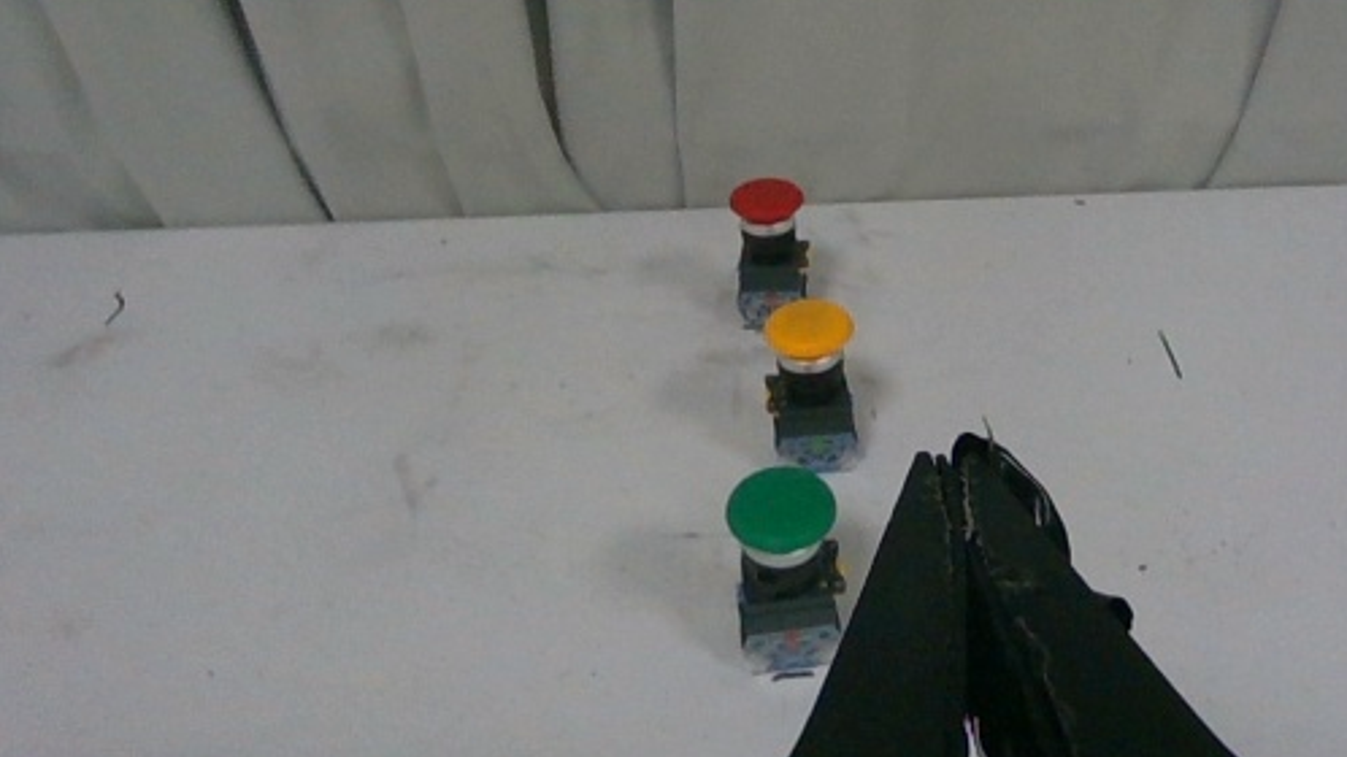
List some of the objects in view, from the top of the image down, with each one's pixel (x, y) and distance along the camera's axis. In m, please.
1. red push button: [755, 201]; 0.549 m
2. yellow push button: [807, 331]; 0.460 m
3. green push button: [788, 509]; 0.372 m

